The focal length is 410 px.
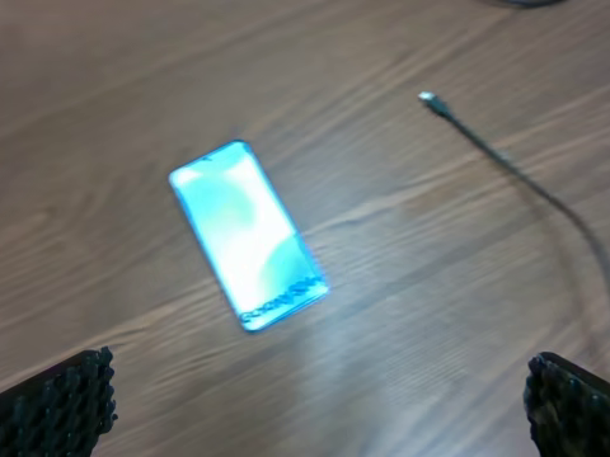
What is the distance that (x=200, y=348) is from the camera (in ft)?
1.079

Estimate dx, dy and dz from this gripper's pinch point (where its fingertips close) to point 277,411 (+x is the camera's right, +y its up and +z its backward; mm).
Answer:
(-20, -108, -222)

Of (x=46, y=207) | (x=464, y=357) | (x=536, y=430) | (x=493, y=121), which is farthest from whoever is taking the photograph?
(x=493, y=121)

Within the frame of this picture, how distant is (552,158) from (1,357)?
1.646 feet

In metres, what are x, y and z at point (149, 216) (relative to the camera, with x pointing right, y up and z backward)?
(-0.135, 0.010, -0.358)

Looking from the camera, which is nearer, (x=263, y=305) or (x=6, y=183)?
(x=263, y=305)

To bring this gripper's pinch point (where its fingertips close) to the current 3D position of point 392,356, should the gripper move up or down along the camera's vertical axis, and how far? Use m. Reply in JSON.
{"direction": "down", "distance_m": 0.068}

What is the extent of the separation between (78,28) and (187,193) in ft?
0.716

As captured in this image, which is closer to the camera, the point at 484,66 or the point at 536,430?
the point at 536,430

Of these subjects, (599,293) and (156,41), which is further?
(156,41)

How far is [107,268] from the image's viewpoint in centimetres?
34.5

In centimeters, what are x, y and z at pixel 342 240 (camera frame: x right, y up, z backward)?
(3.2, -1.0, -35.4)

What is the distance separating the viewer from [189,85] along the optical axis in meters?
0.393

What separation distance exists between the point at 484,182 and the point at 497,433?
0.208 meters

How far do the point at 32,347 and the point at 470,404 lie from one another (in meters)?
0.350

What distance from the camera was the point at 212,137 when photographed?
1.242 ft

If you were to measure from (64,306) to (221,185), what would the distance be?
16.2 centimetres

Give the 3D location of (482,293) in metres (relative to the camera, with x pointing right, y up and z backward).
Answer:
(0.148, -0.055, -0.344)

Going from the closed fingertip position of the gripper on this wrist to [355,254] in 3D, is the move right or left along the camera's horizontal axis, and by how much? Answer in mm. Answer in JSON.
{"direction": "right", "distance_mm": 43}

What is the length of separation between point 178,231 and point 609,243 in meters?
0.376

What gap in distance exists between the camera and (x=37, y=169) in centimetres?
36.8

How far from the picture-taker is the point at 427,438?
0.313m

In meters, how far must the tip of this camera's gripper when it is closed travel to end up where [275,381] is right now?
0.245

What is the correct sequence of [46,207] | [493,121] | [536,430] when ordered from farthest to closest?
[493,121], [46,207], [536,430]

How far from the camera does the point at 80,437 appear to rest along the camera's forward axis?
8.4 centimetres

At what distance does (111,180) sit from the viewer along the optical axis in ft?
1.200

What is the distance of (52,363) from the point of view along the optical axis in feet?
1.065
